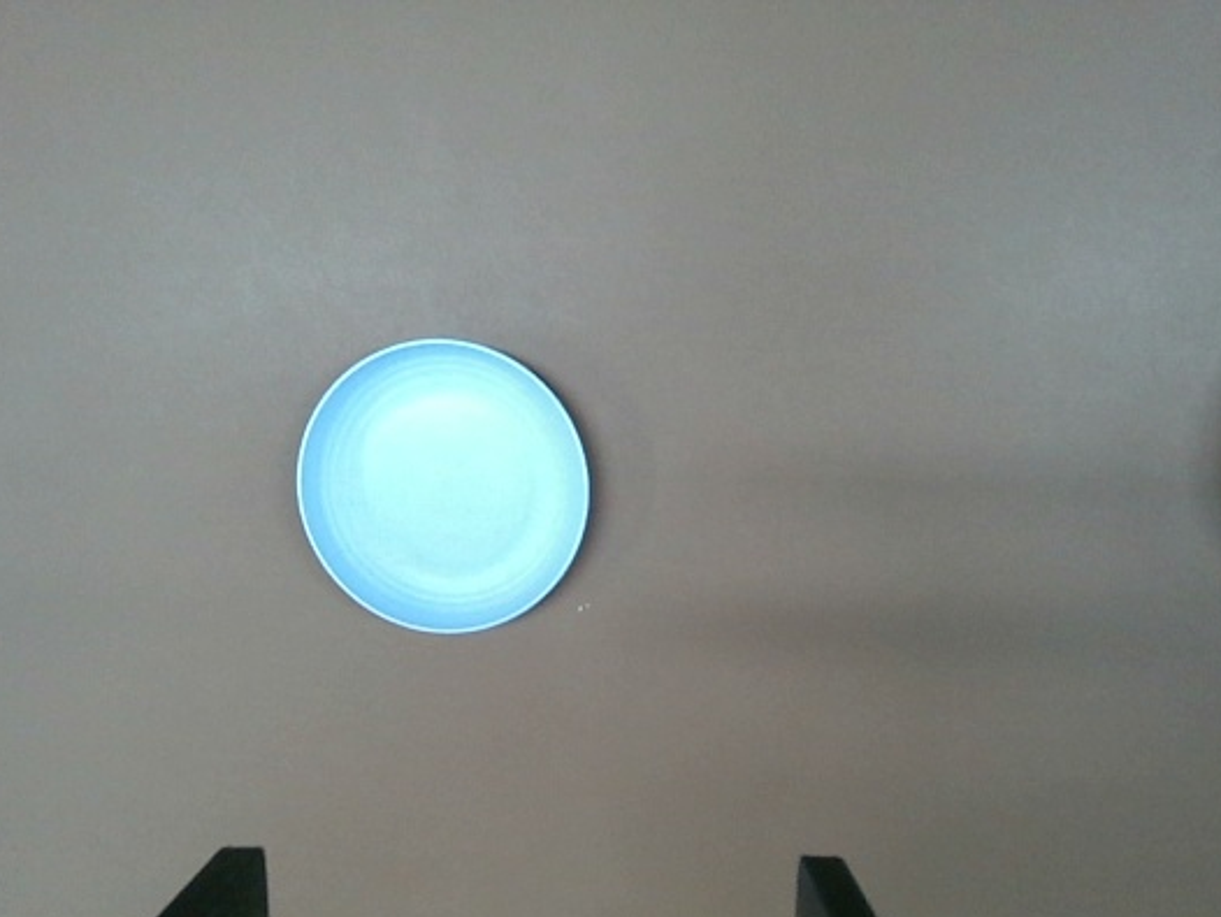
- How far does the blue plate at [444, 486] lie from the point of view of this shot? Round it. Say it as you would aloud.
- Twenty-five inches.
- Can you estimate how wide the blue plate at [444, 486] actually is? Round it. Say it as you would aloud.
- Eight inches.
